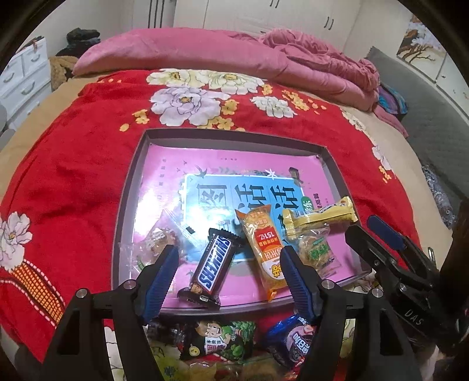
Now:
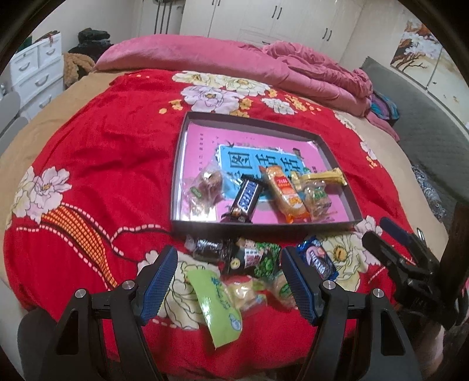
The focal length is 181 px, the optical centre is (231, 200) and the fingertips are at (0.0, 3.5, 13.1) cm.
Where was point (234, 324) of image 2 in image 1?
out of view
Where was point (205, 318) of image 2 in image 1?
out of view
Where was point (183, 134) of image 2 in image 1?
[138, 165]
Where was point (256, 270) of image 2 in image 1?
[223, 353]
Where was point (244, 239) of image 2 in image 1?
[206, 323]
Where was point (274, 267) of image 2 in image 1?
[244, 350]
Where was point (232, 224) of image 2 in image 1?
[188, 310]
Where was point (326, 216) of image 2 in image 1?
[326, 273]
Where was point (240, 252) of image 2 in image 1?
[200, 340]
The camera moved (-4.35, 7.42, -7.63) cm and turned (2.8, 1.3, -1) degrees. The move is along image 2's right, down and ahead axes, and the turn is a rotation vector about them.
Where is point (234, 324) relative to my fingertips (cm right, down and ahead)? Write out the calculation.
In image 1: out of view, so can't triangulate
Estimated depth: about 13.5 cm
Right of the camera: about 0.3 cm
Down from the camera: about 11.0 cm
From the fingertips = (right, down, depth) - fingertips = (0.3, 11.0, 13.5) - (0.0, 3.5, 13.1) = (0.3, 7.5, 0.4) cm
Would the fingertips close on that exact spot? no
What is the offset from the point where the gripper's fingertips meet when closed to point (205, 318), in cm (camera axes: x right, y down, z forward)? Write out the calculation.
In image 1: out of view, so can't triangulate
Estimated depth: about 12.6 cm
Right of the camera: about -2.1 cm
Down from the camera: about 9.7 cm
From the fingertips = (right, down, depth) - fingertips = (-2.1, 9.7, 12.6) - (0.0, 3.5, 13.1) = (-2.1, 6.2, -0.5) cm
Would the fingertips close on that exact spot? no
